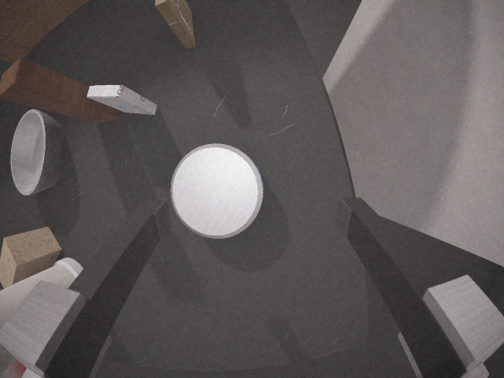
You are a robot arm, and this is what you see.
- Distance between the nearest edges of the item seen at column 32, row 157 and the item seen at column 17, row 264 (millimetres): 55 mm
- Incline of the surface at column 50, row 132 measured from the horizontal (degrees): 82 deg
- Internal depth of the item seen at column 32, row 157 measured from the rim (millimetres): 43 mm
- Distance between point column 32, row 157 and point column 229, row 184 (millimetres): 357 mm
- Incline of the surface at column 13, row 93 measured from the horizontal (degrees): 90 deg
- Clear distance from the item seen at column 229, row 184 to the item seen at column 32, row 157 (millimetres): 191 mm
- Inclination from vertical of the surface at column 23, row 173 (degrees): 11 deg
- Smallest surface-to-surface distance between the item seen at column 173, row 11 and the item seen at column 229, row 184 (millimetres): 127 mm
